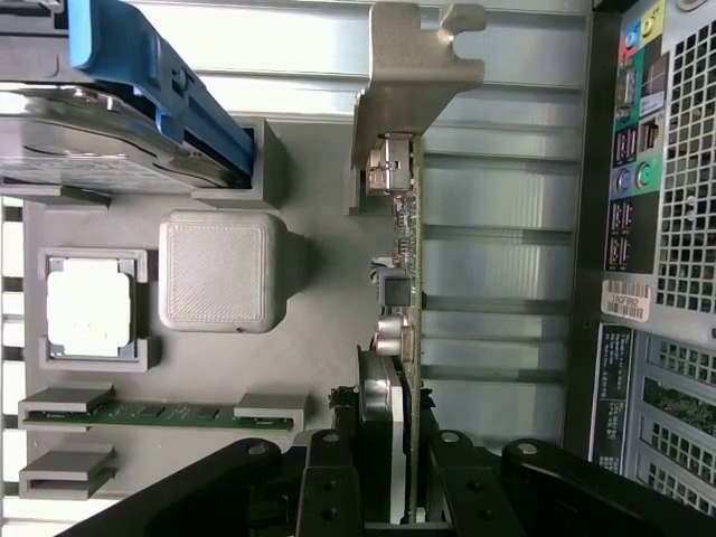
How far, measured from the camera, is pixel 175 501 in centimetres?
8.1

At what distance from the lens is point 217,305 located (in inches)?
4.02

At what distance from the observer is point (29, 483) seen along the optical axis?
0.225 meters

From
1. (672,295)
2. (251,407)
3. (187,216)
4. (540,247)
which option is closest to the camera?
(187,216)

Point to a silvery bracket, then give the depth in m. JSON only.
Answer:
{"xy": [416, 67], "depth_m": 0.093}

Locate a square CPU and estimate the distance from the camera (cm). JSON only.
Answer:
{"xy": [93, 308], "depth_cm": 22.6}

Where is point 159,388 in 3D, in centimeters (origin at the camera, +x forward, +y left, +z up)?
(24.5, 11.0, -6.4)

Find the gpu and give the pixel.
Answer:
(408, 257)

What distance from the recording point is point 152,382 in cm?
24.5

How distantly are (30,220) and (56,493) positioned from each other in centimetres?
14.6

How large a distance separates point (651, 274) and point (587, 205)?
1.99 inches

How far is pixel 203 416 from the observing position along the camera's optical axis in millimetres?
227

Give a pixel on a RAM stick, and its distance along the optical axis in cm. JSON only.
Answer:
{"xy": [147, 413], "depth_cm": 22.8}

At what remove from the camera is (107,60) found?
0.278 ft

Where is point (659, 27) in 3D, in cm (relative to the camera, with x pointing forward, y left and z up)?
(19.6, -13.6, 11.1)

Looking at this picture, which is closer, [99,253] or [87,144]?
[87,144]

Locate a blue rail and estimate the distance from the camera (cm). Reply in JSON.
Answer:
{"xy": [158, 78], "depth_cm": 10.1}

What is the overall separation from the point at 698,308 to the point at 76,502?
33.3cm

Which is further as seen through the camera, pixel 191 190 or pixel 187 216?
pixel 191 190

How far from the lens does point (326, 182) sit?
24.1 cm

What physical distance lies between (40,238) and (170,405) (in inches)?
4.58

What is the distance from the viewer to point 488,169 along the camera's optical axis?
0.805 feet
